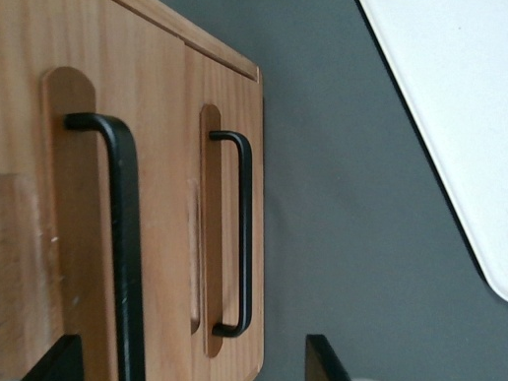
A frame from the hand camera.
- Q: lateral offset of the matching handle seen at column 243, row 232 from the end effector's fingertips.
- 3.4cm to the right
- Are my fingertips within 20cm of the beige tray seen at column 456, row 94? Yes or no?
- no
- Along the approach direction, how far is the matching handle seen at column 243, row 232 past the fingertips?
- 15.6cm
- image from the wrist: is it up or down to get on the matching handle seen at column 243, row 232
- up
